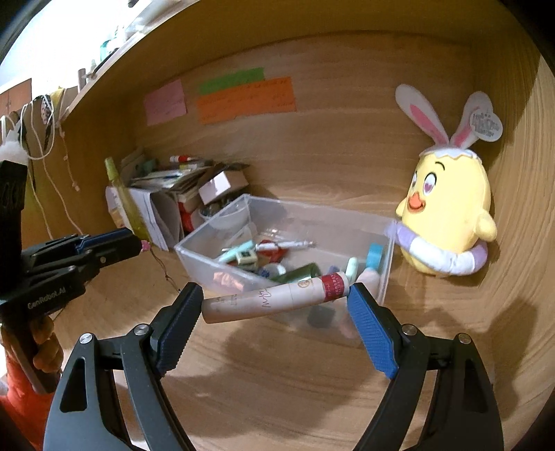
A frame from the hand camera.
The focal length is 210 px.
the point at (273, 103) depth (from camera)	33 centimeters
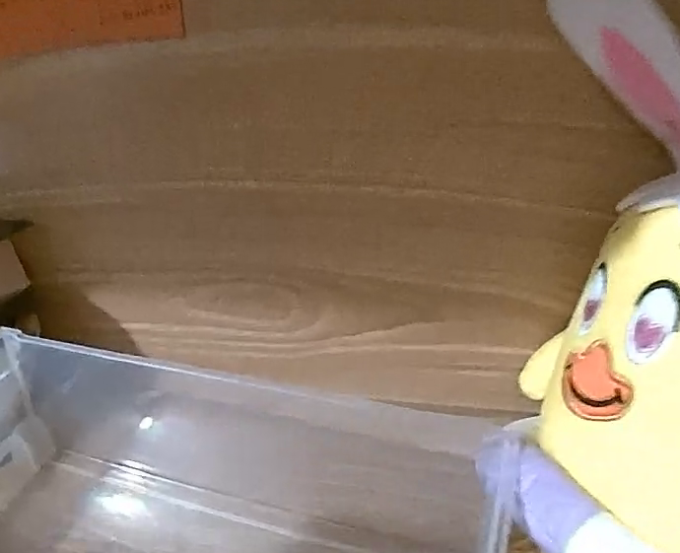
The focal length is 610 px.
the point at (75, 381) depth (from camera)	28 centimeters
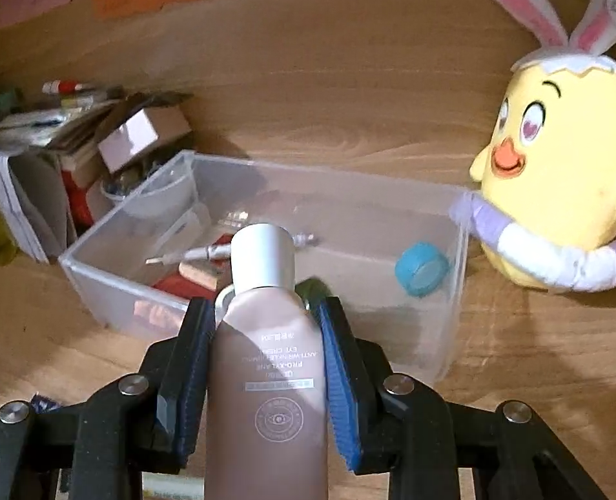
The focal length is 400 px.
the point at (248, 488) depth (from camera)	9 centimeters
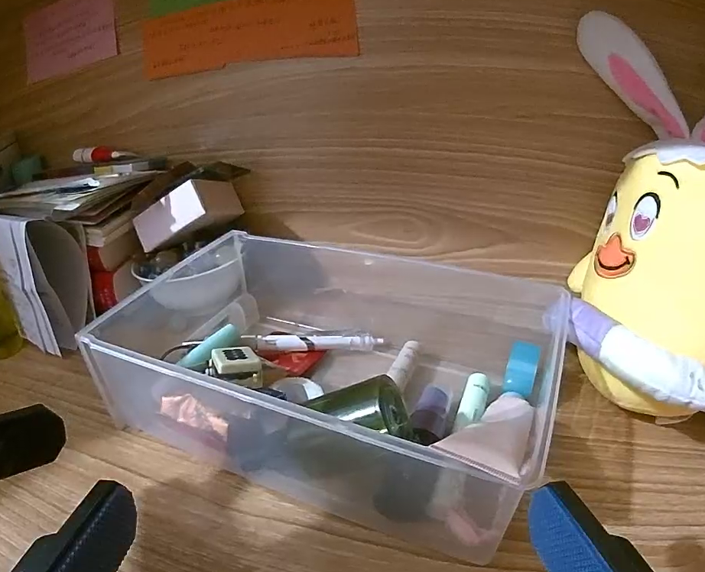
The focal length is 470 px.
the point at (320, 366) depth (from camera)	33 centimeters
